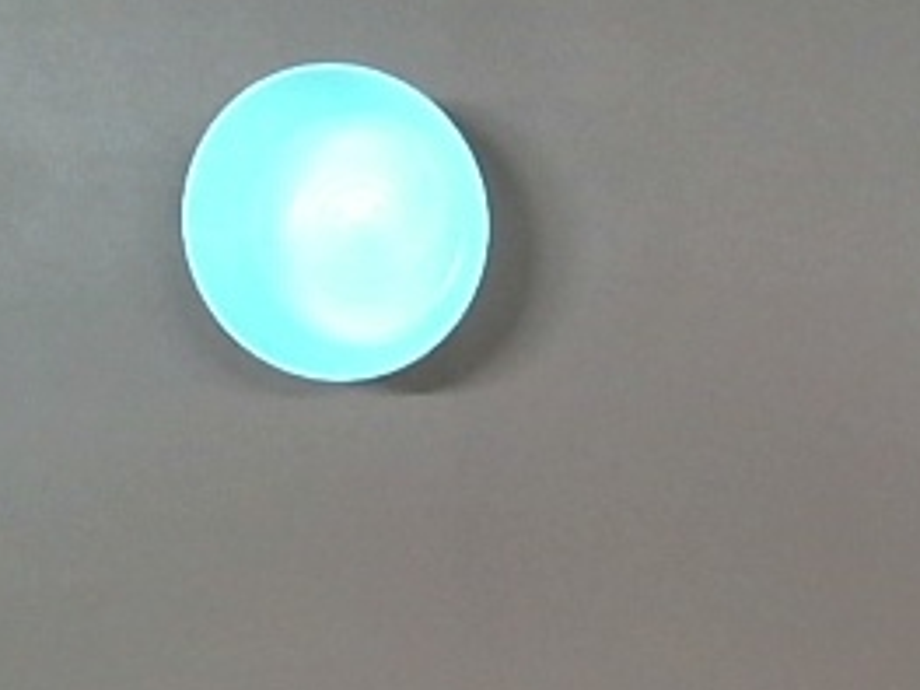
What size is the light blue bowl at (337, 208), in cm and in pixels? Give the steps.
Actual size ≈ 12.1 cm
Opposite edges: (335, 64), (335, 380)
Apparent size = 380 − 64 = 316 px
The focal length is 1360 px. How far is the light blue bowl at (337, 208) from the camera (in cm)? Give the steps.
Distance from the camera = focal length × actual size ÷ apparent size = 1360 × 12.1 ÷ 316 = 52.1 cm
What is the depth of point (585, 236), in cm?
55.9
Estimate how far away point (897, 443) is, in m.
0.568
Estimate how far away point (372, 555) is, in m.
0.585
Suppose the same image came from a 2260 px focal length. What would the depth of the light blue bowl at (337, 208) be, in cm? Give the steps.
Distance from the camera = focal length × actual size ÷ apparent size = 2260 × 12.1 ÷ 316 = 86.5 cm
